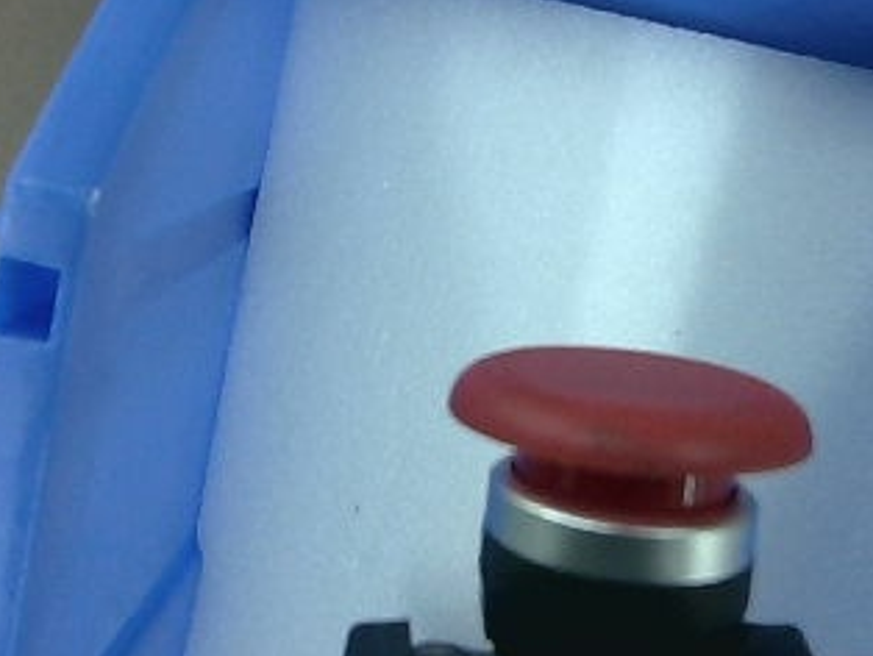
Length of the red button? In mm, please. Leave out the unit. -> 42
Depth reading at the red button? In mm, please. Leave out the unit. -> 146
